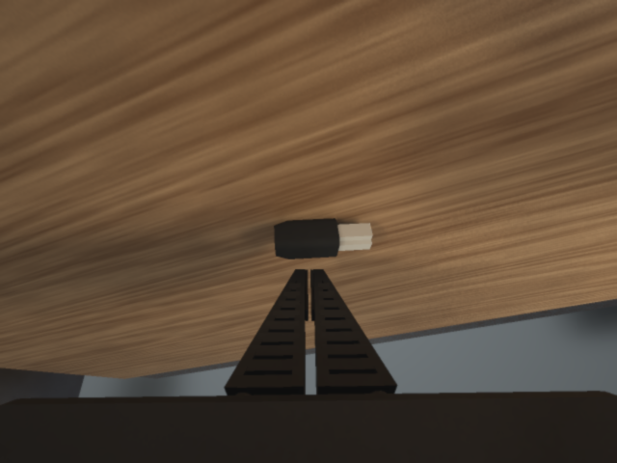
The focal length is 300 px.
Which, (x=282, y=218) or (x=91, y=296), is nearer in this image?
(x=282, y=218)

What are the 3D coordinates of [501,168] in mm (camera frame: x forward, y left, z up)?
(118, -75, 24)

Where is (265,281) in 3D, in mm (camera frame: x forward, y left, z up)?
(191, 27, -31)

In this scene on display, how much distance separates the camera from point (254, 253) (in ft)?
0.52

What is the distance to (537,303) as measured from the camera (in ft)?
0.95

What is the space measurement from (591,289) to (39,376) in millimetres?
691

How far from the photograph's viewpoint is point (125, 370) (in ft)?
1.33

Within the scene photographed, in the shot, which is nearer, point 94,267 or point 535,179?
point 535,179

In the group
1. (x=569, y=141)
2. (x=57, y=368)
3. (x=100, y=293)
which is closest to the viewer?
(x=569, y=141)

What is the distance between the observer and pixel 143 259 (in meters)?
0.15

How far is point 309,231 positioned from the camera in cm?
13.0

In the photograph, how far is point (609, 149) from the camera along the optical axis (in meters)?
0.11

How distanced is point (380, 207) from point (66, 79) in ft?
0.37

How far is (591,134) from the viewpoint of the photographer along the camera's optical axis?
10.6 centimetres

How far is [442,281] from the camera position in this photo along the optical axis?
0.22m

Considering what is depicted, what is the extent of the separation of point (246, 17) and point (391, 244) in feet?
0.41

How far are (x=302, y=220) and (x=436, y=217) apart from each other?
64 millimetres

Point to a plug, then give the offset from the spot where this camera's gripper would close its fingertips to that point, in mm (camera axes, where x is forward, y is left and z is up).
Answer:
(319, 238), offset (-8, -4, 16)
